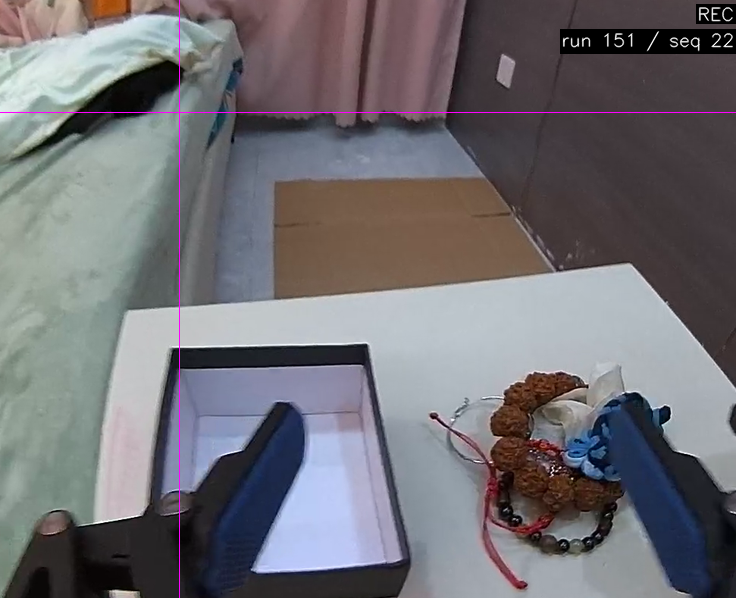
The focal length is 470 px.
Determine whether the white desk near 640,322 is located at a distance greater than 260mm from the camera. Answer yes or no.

Yes.

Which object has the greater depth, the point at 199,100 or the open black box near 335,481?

The point at 199,100.

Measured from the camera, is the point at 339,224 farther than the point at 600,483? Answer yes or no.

Yes.

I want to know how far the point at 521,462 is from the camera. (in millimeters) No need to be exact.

218mm.

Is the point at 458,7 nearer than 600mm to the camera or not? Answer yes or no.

No.

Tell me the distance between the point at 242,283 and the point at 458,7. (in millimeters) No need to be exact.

1193mm.

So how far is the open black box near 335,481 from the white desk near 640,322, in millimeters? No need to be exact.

269mm.

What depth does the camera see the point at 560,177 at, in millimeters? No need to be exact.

1043mm.

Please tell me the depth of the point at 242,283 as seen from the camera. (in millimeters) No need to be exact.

1022mm.

